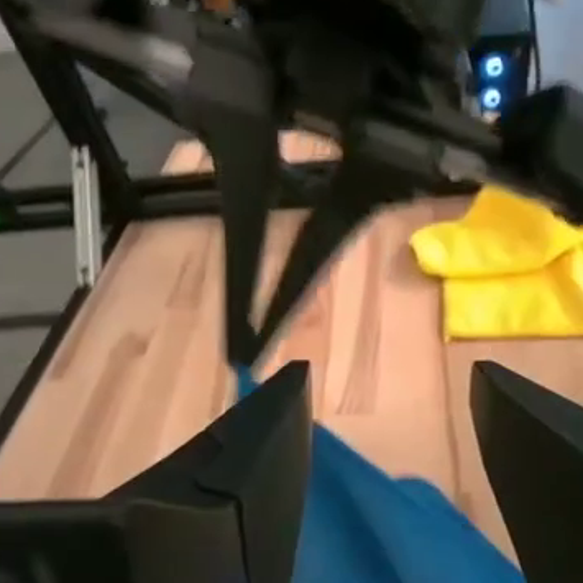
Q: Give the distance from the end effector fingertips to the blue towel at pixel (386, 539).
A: 0.258 m away.
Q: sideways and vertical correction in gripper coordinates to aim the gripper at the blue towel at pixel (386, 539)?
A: Shift 0.009 m to the right and 0.203 m down.
